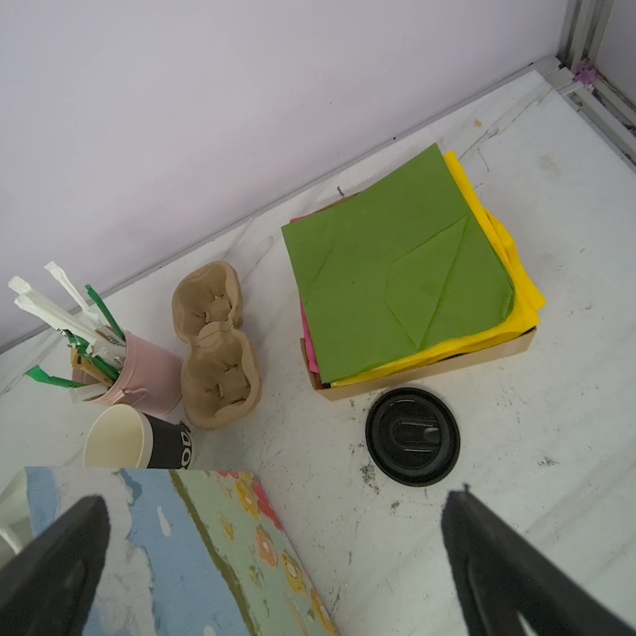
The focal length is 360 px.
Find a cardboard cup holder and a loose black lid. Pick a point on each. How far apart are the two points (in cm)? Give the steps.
Cardboard cup holder: at (217, 353), depth ≈ 45.8 cm
Loose black lid: at (413, 436), depth ≈ 35.1 cm
Gap across the image ≈ 21.8 cm
Depth gap = 45.8 - 35.1 = 10.7 cm
Total distance = sqrt(gap across the image^2 + depth gap^2) = sqrt(21.8^2 + 10.7^2) = 24.3 cm
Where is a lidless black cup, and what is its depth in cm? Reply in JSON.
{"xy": [148, 443], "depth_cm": 38.5}
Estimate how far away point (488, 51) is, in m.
0.459
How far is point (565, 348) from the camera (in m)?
0.338
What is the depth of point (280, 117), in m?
0.480
